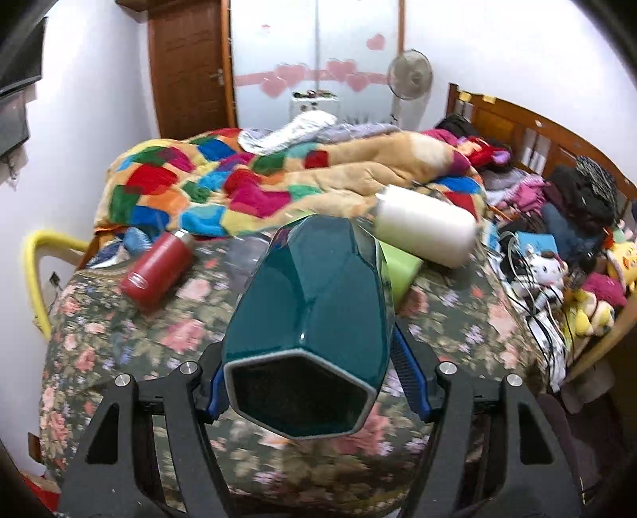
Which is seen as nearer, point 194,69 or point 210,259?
point 210,259

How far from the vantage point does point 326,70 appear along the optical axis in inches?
62.66

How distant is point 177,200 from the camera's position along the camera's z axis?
0.560 metres

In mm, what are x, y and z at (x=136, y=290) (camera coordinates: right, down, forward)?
(-213, 40, 227)

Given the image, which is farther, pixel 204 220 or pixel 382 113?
pixel 382 113

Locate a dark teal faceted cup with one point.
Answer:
[315, 319]

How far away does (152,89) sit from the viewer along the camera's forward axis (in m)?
1.624

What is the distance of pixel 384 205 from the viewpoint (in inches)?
11.47

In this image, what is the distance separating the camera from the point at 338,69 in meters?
1.595

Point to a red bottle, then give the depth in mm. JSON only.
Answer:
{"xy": [157, 271], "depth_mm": 256}

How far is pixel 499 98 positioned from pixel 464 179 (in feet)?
2.846

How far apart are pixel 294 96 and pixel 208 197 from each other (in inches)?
53.20

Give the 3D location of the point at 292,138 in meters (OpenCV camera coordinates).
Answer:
(-0.100, -0.438, 0.835)

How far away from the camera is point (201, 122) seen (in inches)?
81.13

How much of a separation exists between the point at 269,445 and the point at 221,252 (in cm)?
26.2

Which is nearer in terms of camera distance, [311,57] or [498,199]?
[498,199]

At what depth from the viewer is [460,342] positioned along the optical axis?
0.757ft

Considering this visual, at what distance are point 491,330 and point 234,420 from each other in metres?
0.302

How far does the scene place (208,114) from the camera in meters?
2.027
